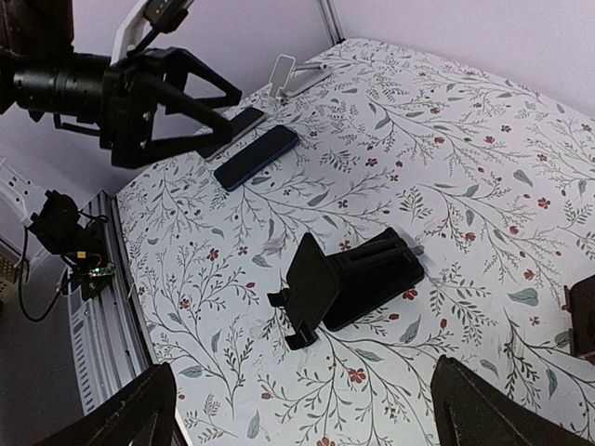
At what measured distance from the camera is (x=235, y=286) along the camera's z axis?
372 mm

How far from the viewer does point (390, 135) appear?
44.7 cm

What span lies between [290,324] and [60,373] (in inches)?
15.72

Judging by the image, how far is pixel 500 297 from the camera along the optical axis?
0.258 meters

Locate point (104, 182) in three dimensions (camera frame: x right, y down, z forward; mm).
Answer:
(-466, -93, 661)

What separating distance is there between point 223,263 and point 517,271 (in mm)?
345

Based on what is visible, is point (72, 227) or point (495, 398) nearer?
point (495, 398)

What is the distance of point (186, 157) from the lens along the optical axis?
0.602m

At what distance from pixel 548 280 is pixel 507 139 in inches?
8.46

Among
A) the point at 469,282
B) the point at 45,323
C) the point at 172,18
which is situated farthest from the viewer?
the point at 45,323

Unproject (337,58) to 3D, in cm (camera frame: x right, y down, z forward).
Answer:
(8.9, -38.0, 66.9)

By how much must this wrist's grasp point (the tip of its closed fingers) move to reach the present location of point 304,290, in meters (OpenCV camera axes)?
(0.004, 0.012, 0.196)

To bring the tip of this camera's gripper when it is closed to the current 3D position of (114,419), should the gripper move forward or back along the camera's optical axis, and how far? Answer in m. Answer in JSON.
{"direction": "back", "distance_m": 0.035}

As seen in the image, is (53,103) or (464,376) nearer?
(464,376)

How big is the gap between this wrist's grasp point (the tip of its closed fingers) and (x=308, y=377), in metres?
0.209

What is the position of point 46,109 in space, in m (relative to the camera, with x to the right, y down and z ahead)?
(-0.212, -0.094, 0.197)

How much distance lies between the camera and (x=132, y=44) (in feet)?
0.638

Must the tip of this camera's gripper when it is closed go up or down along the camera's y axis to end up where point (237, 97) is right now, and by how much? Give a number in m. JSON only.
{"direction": "up", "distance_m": 0.173}

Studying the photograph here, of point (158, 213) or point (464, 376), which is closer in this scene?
point (464, 376)

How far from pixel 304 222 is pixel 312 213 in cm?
1.6

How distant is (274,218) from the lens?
418 mm

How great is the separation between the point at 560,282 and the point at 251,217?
38.7 centimetres

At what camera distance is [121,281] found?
446 millimetres

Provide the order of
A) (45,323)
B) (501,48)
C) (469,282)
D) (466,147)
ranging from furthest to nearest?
(45,323) → (501,48) → (466,147) → (469,282)

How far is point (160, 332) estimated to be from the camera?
365 mm

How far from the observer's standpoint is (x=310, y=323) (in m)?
0.281
